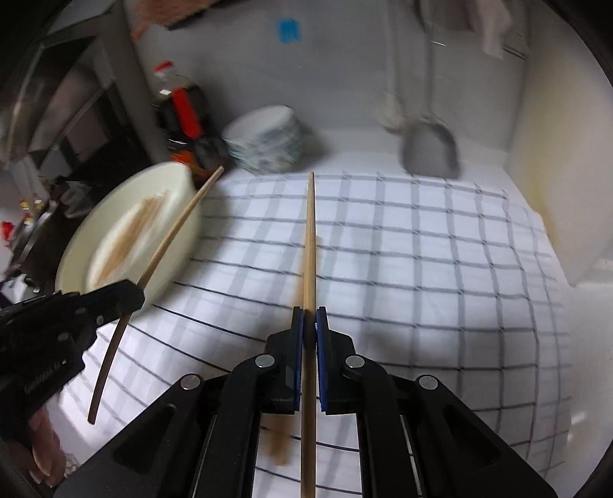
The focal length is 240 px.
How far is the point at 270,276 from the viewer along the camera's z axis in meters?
0.25

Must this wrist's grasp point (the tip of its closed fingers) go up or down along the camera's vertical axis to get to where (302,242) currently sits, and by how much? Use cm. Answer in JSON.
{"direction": "up", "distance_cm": 5.8}

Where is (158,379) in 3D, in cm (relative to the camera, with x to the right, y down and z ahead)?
(-15.4, 12.2, 18.6)

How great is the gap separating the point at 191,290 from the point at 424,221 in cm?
28.9

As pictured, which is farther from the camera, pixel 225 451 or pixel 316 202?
pixel 316 202

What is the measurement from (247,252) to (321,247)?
3.47 inches

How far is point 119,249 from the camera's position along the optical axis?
11.53 inches

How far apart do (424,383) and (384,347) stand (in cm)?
12.9

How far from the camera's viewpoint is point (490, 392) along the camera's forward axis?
0.437 ft

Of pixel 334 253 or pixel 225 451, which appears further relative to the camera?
pixel 334 253

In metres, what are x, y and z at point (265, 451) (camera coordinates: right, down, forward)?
(-0.034, 0.150, 0.140)

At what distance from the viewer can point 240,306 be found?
23.1 cm

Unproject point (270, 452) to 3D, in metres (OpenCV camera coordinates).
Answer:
(-0.030, 0.151, 0.139)

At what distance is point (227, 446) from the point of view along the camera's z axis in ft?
0.13

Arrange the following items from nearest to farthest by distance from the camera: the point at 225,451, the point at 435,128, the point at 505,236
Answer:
the point at 225,451, the point at 505,236, the point at 435,128

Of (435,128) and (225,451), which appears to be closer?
(225,451)

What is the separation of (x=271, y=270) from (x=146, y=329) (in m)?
0.17

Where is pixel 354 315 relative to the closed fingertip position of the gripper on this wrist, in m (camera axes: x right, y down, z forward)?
(0.041, 0.012, 0.077)

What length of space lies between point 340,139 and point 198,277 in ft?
1.07

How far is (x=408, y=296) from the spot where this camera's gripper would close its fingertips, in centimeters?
12.3

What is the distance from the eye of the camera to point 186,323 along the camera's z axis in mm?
225

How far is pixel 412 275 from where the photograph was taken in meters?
0.22

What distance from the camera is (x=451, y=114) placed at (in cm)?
28.8

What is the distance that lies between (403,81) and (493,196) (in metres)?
0.22

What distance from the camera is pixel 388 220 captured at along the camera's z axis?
268 mm

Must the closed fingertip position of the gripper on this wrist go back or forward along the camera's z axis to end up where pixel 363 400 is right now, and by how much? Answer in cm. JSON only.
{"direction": "back", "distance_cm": 7.0}

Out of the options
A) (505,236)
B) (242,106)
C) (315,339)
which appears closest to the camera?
(315,339)
